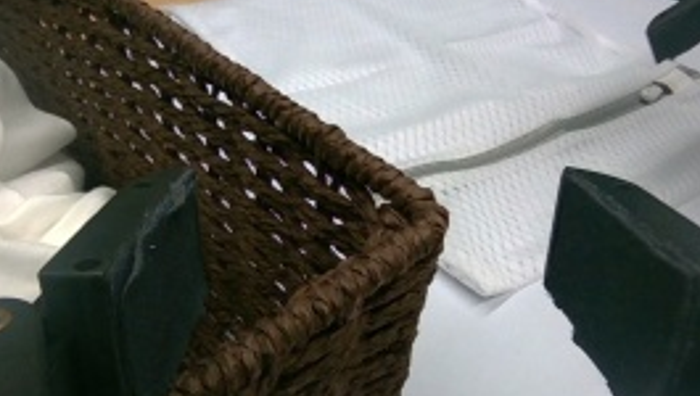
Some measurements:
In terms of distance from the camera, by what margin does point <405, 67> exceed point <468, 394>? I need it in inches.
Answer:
7.7
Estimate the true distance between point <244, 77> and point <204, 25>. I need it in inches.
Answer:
12.9
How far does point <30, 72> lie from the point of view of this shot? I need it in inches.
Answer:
10.8
